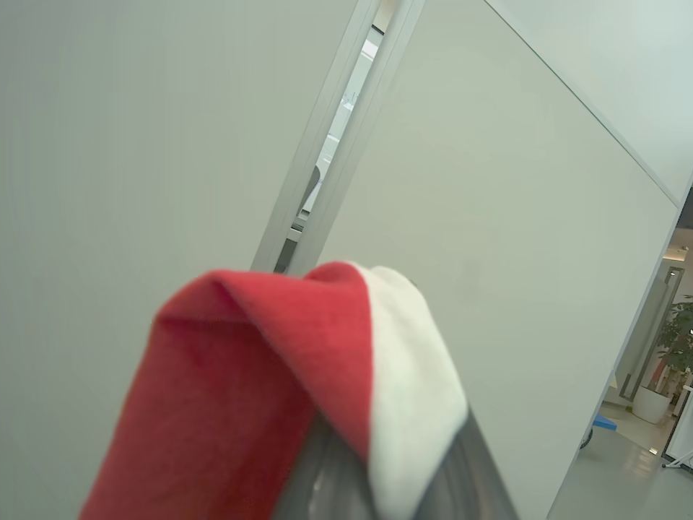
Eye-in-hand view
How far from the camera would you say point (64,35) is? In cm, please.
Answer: 37.3cm
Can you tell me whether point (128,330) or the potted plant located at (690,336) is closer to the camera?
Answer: Point (128,330)
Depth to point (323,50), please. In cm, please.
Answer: 45.8cm
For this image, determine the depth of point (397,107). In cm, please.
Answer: 51.0cm
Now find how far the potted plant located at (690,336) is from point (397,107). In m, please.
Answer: 4.788m
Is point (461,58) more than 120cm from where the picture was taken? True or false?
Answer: False
